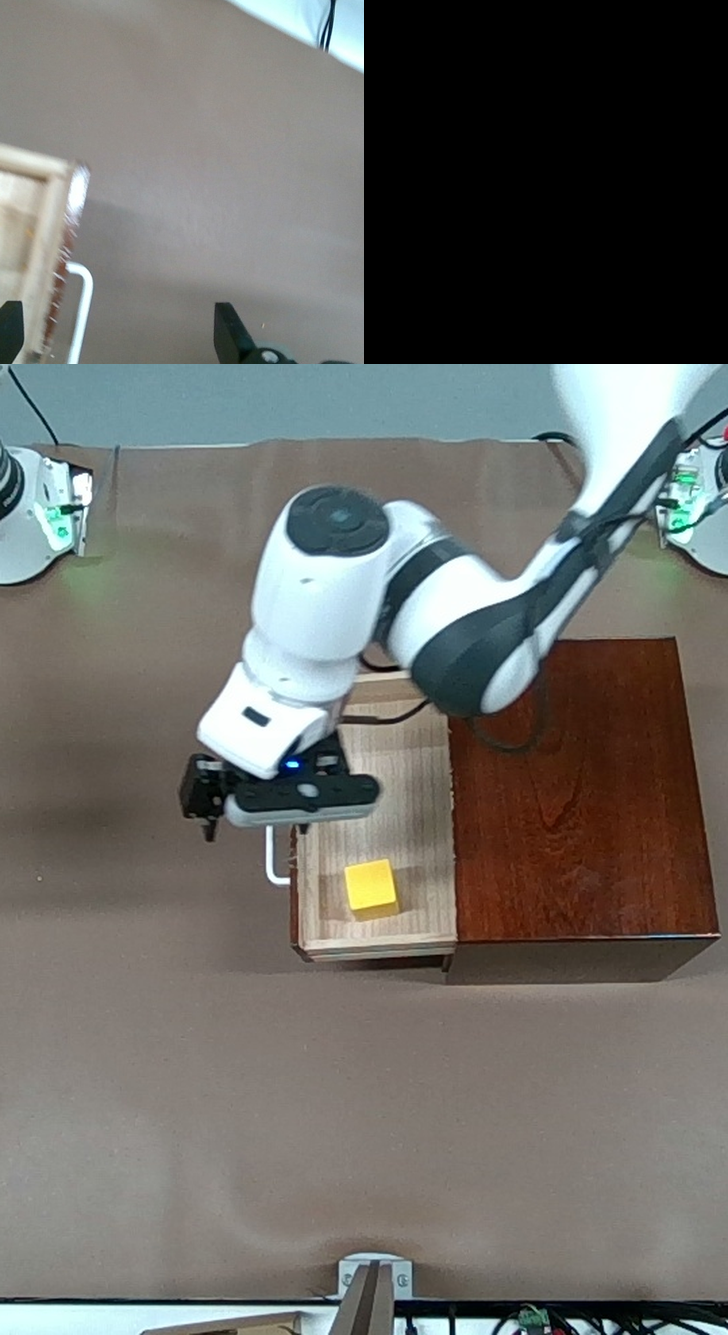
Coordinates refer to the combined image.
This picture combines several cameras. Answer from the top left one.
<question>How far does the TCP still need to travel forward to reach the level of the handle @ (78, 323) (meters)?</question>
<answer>0.235 meters</answer>
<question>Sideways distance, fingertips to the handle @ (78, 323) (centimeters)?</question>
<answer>6.7 centimeters left</answer>
